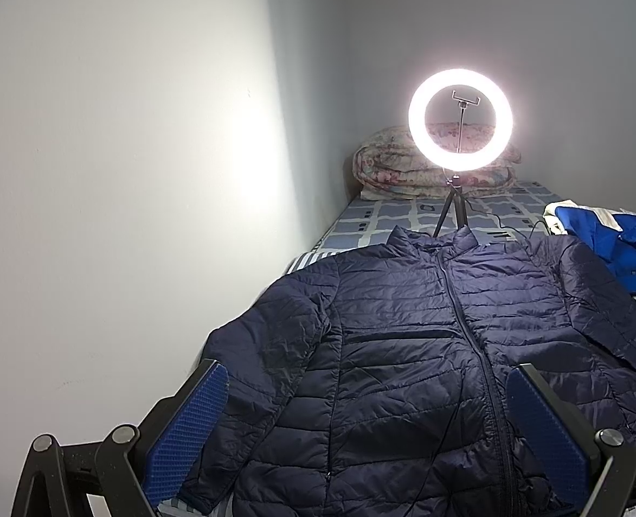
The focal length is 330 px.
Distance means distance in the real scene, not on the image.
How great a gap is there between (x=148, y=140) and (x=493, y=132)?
2.501ft

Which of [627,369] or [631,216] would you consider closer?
[627,369]

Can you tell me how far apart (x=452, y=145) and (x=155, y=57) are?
69.5cm

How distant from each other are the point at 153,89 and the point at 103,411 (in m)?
0.418

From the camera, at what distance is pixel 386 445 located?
32.3cm

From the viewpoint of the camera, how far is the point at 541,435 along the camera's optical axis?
0.069 meters

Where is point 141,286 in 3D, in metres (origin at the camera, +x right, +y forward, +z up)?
(-0.233, 0.395, -0.034)

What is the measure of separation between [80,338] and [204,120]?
391 millimetres

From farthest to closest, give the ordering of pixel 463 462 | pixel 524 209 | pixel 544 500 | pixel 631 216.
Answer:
1. pixel 524 209
2. pixel 631 216
3. pixel 463 462
4. pixel 544 500

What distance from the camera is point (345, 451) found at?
1.085 ft

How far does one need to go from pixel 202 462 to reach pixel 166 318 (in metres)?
0.204

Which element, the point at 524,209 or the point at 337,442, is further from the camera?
the point at 524,209

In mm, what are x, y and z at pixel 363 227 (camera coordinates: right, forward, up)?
(151, 1120, 105)

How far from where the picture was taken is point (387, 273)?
0.721 m

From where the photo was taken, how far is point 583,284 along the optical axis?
1.510ft

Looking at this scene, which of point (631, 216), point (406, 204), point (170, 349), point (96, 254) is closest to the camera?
point (96, 254)

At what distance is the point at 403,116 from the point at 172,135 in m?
1.394

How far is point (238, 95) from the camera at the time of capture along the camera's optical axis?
60.6 cm

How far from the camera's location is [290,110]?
2.796ft

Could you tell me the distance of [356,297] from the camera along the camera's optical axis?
65.1 cm

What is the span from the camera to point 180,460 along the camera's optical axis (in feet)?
0.243

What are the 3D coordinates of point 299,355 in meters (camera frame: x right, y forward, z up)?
(-0.031, 0.488, -0.145)
